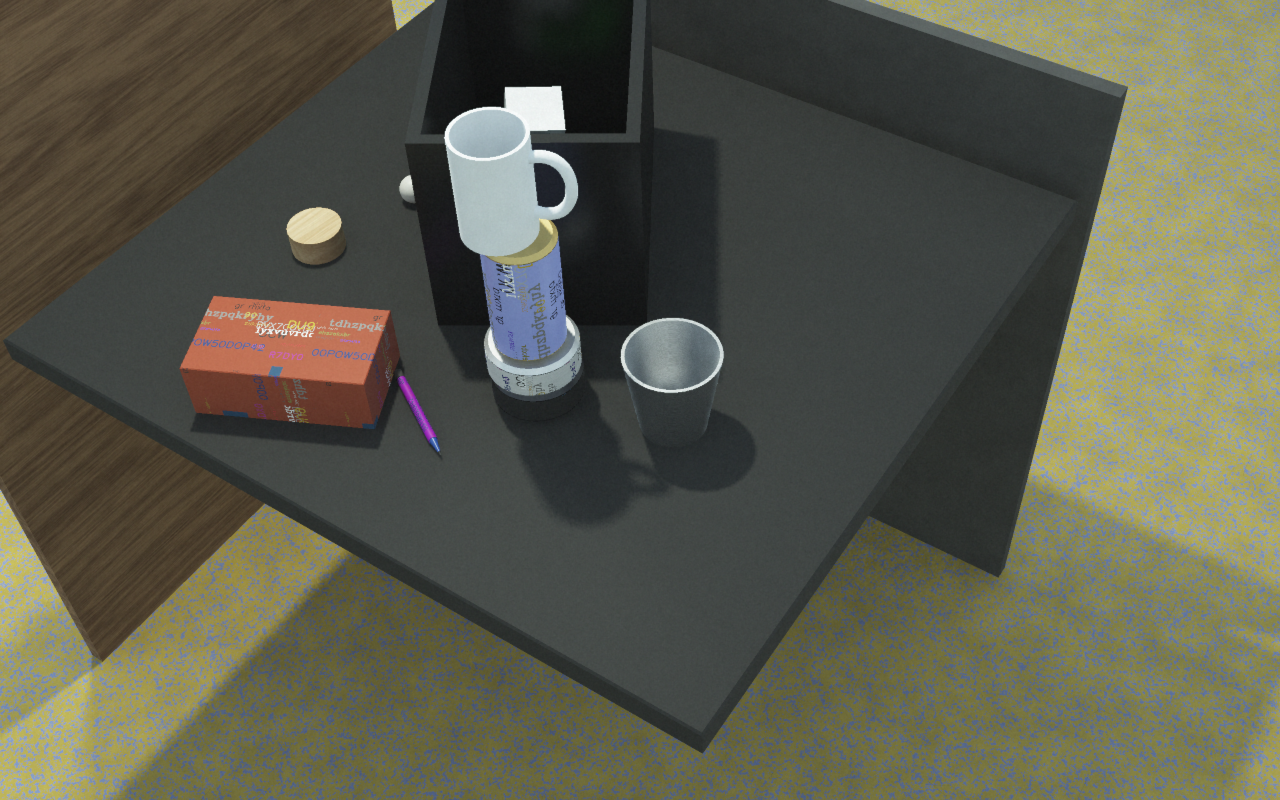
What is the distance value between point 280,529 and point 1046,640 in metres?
1.067

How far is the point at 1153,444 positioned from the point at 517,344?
49.38 inches

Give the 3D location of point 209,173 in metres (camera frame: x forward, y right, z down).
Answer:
(1.814, -0.515, -0.271)

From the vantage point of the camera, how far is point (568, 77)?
62.25 inches

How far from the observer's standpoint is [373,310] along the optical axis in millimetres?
1380

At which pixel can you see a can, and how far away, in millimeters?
[527,298], 1258 millimeters

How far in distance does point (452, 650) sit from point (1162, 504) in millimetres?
1011

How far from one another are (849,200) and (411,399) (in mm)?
501

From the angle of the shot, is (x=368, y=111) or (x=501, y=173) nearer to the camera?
(x=501, y=173)

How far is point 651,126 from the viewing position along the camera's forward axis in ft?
5.112

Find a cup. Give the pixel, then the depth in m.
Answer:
(672, 367), 1.356 m

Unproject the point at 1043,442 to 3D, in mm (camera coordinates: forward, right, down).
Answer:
(2220, 591, 62)

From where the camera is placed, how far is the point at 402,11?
3004 millimetres

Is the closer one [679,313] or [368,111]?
[679,313]

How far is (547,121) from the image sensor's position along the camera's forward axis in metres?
1.436

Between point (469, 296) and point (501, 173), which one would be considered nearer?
point (501, 173)

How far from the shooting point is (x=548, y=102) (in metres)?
1.448

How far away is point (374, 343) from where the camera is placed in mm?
1352

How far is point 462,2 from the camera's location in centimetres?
151.7
